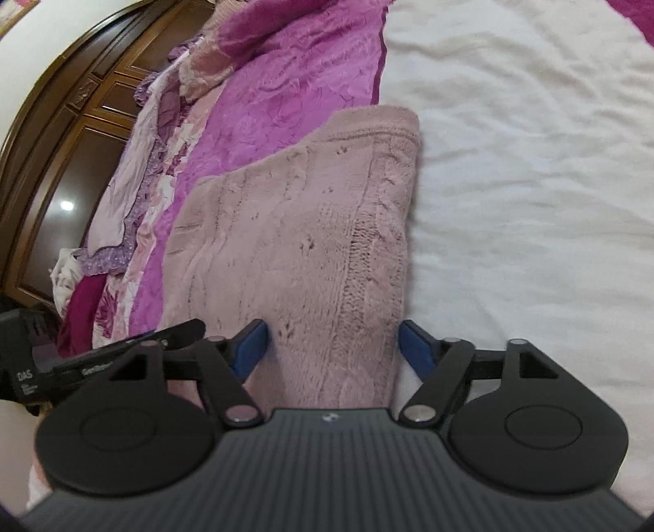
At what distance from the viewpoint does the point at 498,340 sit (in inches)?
5.03

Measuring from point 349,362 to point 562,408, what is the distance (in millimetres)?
97

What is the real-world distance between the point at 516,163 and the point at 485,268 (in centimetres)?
7.0

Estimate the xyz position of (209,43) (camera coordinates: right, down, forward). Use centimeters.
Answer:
(-27.3, -46.3, 52.4)

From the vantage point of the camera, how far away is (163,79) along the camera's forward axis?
2.194 feet

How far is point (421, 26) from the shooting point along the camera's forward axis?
0.838 feet

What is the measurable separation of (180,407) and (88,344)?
737 mm

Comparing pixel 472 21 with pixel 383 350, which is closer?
pixel 383 350

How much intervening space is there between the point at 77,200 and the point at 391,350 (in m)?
1.18

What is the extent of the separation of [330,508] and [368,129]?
19.1cm

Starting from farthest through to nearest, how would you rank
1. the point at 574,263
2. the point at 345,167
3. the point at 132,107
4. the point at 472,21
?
1. the point at 132,107
2. the point at 472,21
3. the point at 345,167
4. the point at 574,263

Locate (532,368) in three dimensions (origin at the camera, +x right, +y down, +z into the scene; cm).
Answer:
(6.0, 3.5, 7.2)

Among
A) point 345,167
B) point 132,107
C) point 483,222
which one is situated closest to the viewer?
point 483,222

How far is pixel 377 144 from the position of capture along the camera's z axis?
17.7 cm

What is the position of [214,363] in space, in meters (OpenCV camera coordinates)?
(-0.033, 0.031, 0.076)

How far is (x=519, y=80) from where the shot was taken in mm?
169

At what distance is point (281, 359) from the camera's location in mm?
148

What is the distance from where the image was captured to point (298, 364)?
142mm

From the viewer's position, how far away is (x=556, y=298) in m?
0.12

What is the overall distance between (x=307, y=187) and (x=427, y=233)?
0.262ft

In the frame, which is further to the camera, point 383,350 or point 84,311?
point 84,311

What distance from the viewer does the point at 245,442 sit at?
0.05 m

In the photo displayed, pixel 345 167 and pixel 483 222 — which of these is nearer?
pixel 483 222
